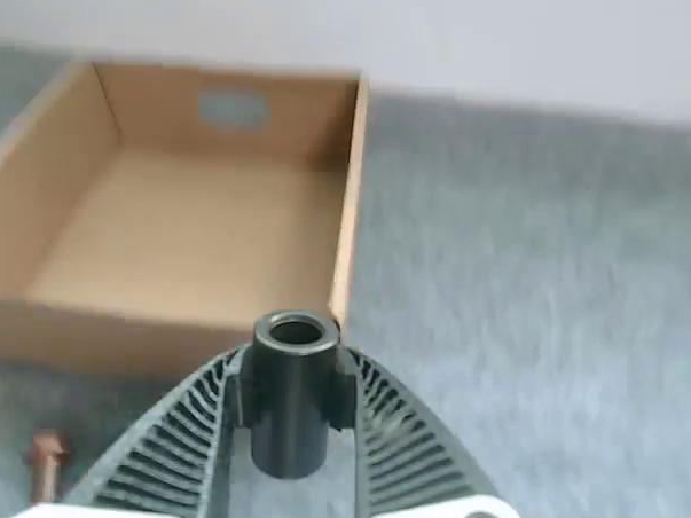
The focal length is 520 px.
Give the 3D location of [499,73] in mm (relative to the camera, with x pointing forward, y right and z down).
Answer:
(422, 123, -149)

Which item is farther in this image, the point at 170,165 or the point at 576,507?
the point at 170,165

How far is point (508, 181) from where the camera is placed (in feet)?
1.18

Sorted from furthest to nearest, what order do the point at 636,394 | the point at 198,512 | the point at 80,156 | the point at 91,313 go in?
the point at 80,156, the point at 636,394, the point at 91,313, the point at 198,512

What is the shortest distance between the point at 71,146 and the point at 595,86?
1.257ft

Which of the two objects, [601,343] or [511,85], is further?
[511,85]

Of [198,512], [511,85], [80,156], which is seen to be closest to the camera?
[198,512]

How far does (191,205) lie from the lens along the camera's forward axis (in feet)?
1.09

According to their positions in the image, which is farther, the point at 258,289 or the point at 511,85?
the point at 511,85

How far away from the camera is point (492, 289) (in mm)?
296

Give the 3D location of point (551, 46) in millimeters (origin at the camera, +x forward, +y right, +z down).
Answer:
(399, 156, -161)

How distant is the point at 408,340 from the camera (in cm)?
27.2

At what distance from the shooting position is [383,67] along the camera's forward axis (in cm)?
43.2

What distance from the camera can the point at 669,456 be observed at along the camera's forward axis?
236 millimetres

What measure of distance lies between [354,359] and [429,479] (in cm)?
3.9

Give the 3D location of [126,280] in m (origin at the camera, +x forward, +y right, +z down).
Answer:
(0.292, -0.122, 0.012)

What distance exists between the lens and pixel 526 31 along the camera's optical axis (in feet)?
1.29

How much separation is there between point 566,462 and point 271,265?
0.18 m

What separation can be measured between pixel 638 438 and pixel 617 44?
289 mm

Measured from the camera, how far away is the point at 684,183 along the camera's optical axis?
0.36 meters

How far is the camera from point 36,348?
0.801 feet

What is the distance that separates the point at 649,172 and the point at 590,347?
0.17 metres

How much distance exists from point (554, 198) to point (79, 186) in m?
0.31
